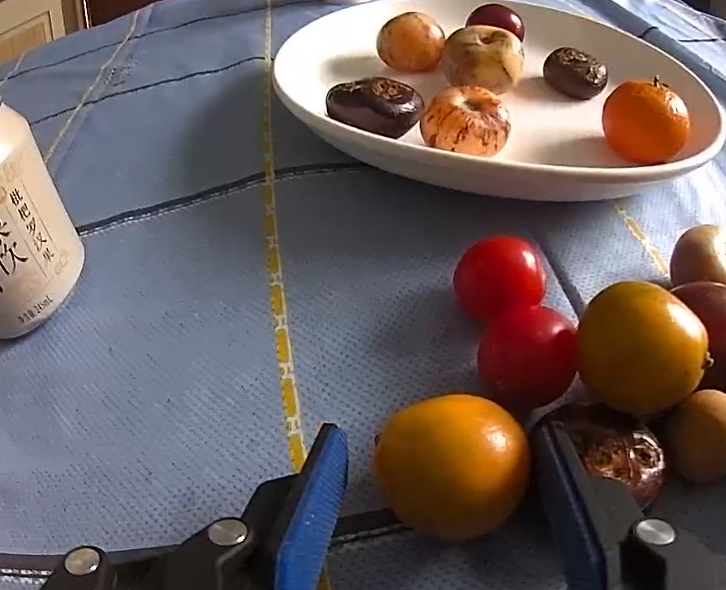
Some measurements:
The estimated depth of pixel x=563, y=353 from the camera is 13.4 cm.
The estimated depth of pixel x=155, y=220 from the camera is 22.6 cm.
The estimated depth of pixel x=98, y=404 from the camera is 16.2 cm.
